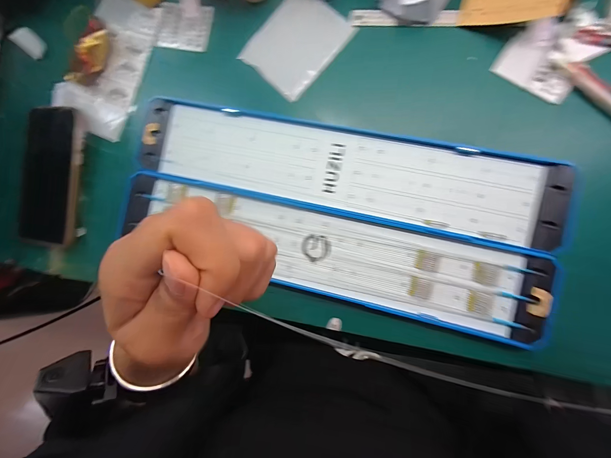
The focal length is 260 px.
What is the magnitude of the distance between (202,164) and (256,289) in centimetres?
21.2

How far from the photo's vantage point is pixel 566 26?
0.820 ft

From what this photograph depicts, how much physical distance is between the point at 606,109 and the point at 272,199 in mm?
329

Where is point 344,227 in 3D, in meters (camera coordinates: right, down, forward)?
(0.041, -0.001, 0.274)

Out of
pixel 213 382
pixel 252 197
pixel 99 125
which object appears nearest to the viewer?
pixel 213 382

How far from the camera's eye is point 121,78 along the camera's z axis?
32.1cm

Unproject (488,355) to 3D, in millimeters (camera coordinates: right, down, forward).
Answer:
(181, 125, 261)

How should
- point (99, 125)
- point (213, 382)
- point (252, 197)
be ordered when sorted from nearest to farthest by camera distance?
point (213, 382) → point (252, 197) → point (99, 125)

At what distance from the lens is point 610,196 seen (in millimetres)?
269

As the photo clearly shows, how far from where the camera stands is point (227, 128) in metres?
0.293

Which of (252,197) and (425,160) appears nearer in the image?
(425,160)

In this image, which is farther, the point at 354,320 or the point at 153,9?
the point at 153,9

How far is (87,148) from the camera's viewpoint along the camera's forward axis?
0.318 metres

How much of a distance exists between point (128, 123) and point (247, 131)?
0.510 ft

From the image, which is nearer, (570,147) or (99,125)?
(570,147)

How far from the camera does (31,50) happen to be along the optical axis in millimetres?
337

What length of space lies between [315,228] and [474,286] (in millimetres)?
166

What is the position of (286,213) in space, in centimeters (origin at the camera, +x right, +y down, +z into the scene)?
(-2.1, -1.6, 28.6)

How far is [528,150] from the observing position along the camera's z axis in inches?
10.79

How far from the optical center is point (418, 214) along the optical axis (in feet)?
0.874

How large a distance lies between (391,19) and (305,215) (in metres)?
0.226

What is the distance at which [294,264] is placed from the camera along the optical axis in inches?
11.11

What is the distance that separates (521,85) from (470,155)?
0.086 metres
